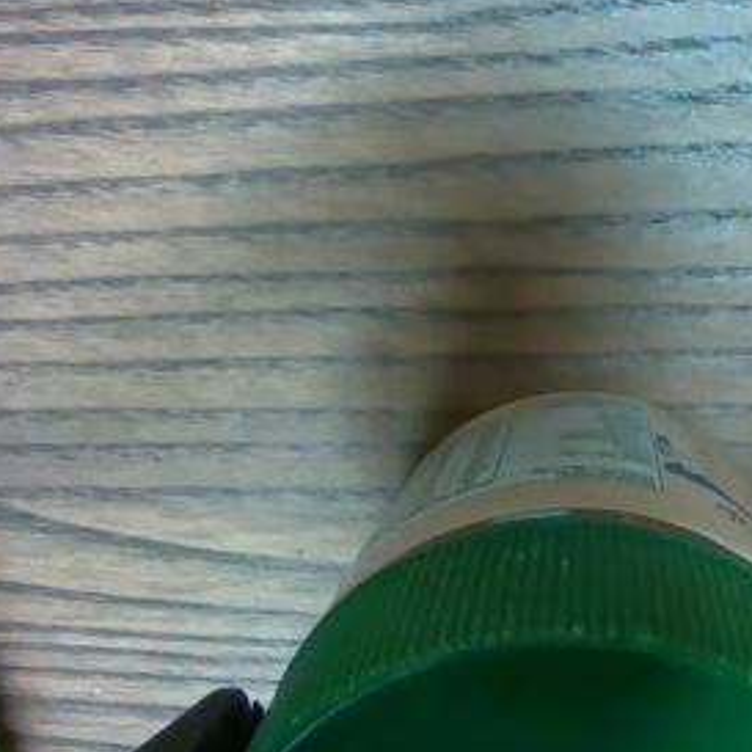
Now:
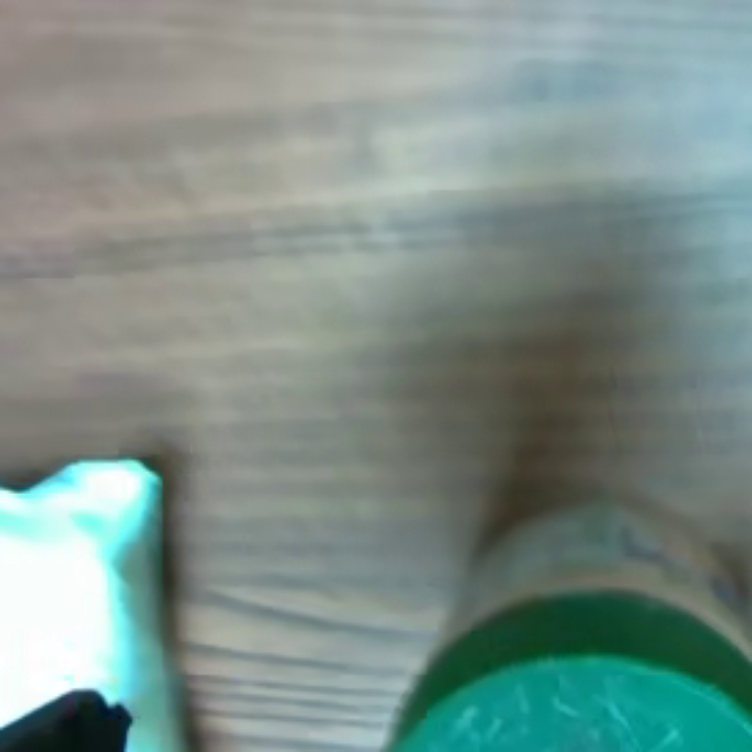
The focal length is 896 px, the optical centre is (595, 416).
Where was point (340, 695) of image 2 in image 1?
[196, 644]
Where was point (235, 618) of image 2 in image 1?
[41, 543]
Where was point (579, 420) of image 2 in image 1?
[510, 272]
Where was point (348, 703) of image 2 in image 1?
[208, 655]
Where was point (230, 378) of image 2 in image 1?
[18, 209]
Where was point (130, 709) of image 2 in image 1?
out of view
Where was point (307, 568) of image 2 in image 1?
[141, 475]
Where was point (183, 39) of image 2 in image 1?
out of view
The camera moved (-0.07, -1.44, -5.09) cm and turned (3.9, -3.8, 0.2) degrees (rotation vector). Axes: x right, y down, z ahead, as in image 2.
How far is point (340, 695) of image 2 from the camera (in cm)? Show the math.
In image 1: (196, 644)
Lens distortion: small
Corrected for the turn = (196, 644) rotated by (-3.9, 3.8, -0.2) degrees = (259, 704)
Parallax in x = 259 − 340 = -81 px
Pixels from centre = 259 − 595 = -336 px
Depth = (focal length × move right − pixels from centre × move ahead) ÷ parallax = (896 × (-0.07) − (-336) × (-5.09)) ÷ (-81) = (-62.72 − 1710.24) ÷ (-81) = -1772.96 ÷ (-81) = 21.9 cm
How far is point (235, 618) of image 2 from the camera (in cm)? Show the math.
In image 1: (41, 543)
Lens distortion: small
Corrected for the turn = (41, 543) rotated by (-3.9, 3.8, -0.2) degrees = (115, 602)
Parallax in x = 115 − 235 = -120 px
Pixels from centre = 115 − 595 = -480 px
Depth = (focal length × move right − pixels from centre × move ahead) ÷ parallax = (896 × (-0.07) − (-480) × (-5.09)) ÷ (-120) = (-62.72 − 2443.2) ÷ (-120) = -2505.92 ÷ (-120) = 20.9 cm
